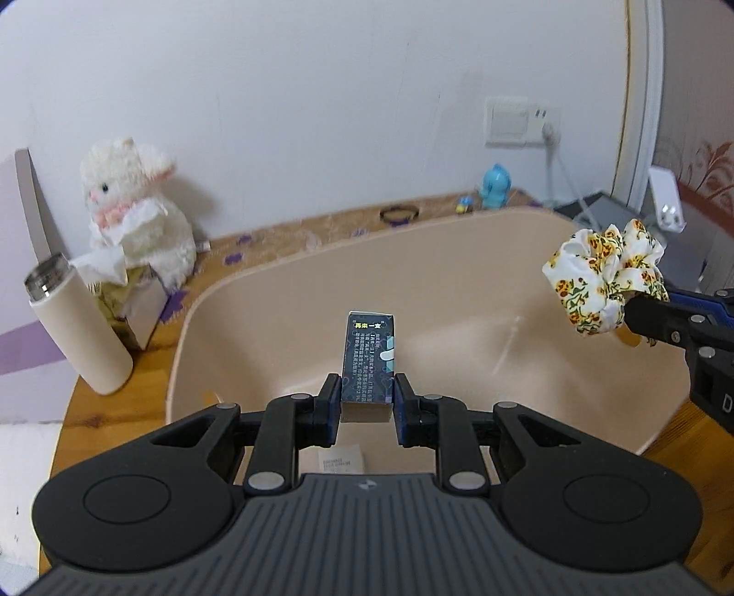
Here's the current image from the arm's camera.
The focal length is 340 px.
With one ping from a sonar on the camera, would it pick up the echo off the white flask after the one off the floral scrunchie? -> yes
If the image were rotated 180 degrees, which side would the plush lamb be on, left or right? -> right
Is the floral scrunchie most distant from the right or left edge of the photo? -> left
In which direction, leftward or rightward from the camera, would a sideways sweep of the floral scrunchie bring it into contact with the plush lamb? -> leftward
